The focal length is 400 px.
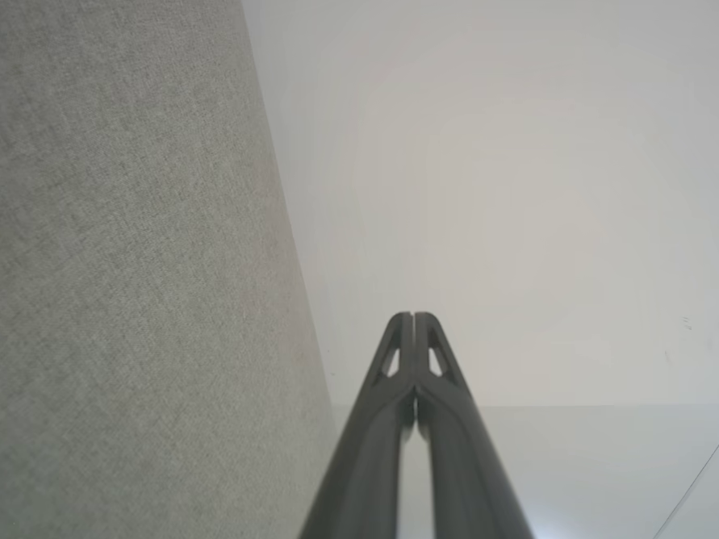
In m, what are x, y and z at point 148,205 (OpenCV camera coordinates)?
(-0.103, -0.032, 0.209)

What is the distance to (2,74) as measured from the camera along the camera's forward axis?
0.143 meters

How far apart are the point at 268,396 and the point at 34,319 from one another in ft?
0.661

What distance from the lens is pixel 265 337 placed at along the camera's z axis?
0.331 m

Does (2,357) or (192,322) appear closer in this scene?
(2,357)

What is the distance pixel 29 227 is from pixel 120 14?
11.3cm

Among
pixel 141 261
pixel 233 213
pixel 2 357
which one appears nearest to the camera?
pixel 2 357

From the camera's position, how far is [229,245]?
0.280 metres

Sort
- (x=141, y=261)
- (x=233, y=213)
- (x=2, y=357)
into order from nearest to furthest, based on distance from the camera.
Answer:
(x=2, y=357), (x=141, y=261), (x=233, y=213)

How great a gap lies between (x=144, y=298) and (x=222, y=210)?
8.8cm

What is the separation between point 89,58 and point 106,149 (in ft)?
0.124

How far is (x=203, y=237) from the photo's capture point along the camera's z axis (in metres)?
0.253

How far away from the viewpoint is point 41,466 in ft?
0.513

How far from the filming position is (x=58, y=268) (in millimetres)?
164

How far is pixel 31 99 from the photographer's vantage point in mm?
153

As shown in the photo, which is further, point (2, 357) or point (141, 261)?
point (141, 261)

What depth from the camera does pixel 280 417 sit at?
14.01 inches

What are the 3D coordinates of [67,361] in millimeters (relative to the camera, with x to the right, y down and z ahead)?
(-111, 35, 166)

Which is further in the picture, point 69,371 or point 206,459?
point 206,459

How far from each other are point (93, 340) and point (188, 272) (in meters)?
0.067

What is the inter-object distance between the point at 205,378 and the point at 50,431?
9.2cm

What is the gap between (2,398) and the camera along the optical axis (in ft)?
0.473

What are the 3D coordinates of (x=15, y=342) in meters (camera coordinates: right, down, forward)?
(-0.117, 0.025, 0.149)
